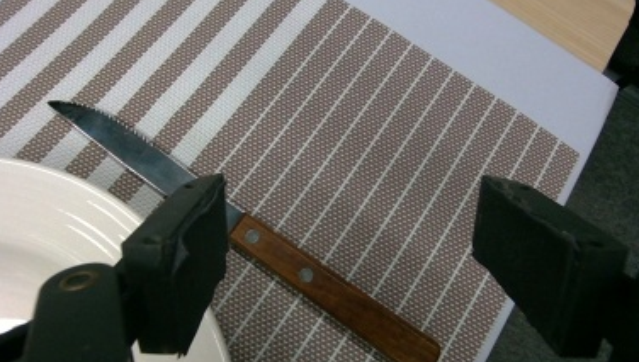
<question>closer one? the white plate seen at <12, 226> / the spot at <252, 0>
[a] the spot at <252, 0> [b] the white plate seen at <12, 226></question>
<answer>[b]</answer>
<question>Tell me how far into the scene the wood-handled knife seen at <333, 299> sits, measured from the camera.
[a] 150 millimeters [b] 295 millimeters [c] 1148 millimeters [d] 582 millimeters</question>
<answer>[a]</answer>
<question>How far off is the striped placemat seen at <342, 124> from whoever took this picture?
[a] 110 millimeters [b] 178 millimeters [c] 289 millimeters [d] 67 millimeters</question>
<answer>[b]</answer>
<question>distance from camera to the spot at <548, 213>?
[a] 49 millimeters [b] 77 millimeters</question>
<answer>[b]</answer>
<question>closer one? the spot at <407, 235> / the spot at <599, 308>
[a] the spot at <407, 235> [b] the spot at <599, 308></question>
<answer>[b]</answer>
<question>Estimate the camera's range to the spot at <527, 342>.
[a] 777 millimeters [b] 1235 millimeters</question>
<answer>[a]</answer>
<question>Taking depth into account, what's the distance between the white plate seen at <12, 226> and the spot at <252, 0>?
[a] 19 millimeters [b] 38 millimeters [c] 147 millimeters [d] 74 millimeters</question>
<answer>[c]</answer>
